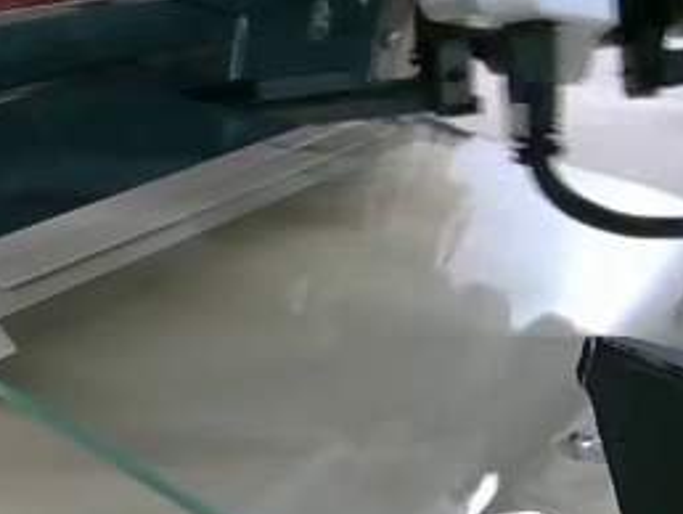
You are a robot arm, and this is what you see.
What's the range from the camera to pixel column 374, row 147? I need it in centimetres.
36.8 centimetres or so.
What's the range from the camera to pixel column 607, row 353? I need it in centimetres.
10.5 centimetres or so.
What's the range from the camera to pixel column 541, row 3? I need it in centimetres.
26.0 centimetres or so.
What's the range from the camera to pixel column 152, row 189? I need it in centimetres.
29.2 centimetres or so.
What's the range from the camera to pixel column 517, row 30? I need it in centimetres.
27.6 centimetres or so.
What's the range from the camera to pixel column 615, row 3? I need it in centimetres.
27.4 centimetres or so.
